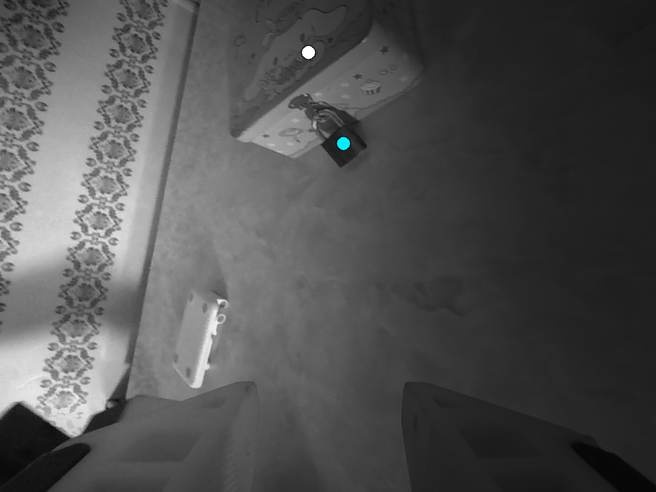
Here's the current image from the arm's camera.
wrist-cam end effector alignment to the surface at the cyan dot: 0.6 in to the right, then 0.1 in up
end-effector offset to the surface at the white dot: 0.6 in to the left, then 3.0 in up, then 11.1 in forward
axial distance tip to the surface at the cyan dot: 11.3 in
